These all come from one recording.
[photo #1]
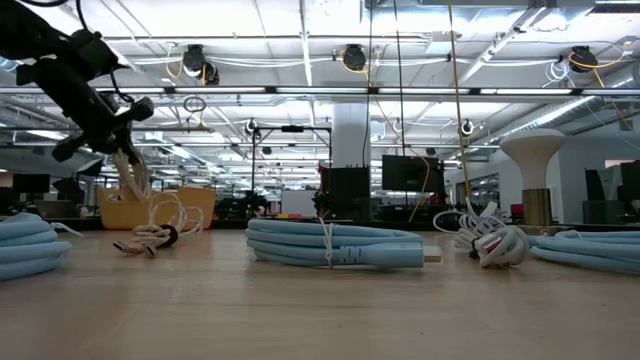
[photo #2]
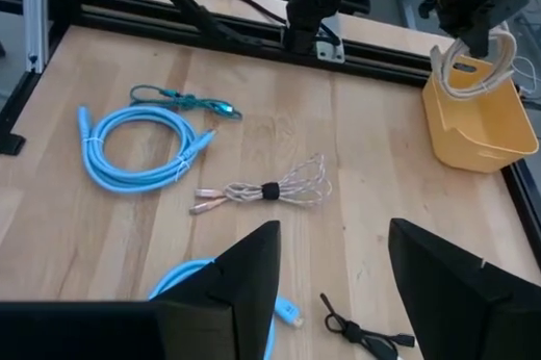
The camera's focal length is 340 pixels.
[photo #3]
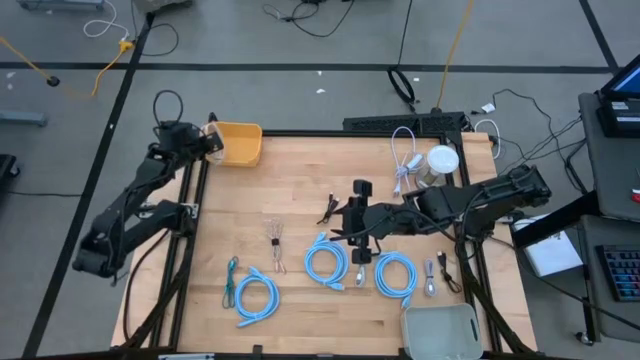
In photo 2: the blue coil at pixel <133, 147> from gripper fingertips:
0.399 m
